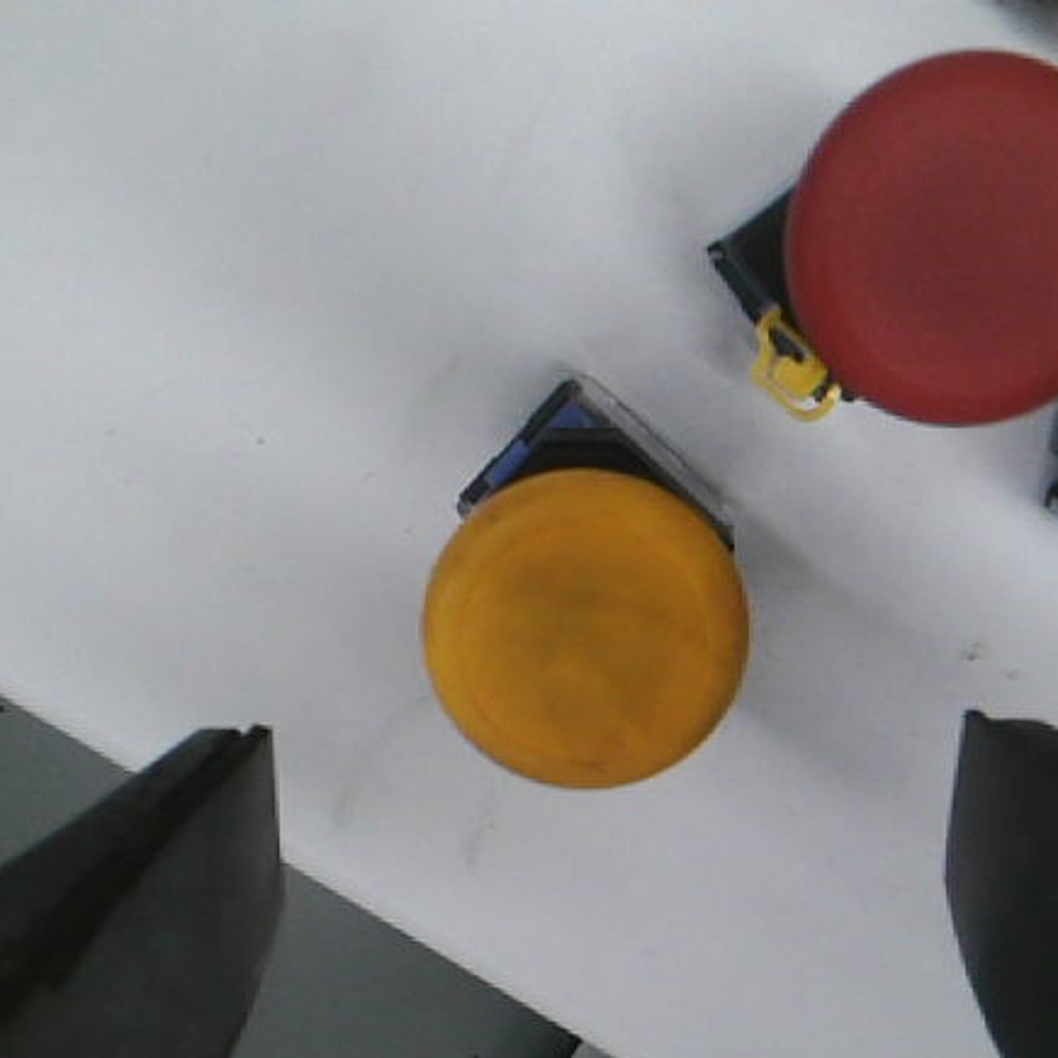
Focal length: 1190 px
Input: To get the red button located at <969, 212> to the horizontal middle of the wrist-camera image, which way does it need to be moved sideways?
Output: left
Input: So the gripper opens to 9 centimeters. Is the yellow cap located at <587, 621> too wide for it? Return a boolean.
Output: false
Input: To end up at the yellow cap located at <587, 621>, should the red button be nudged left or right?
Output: left
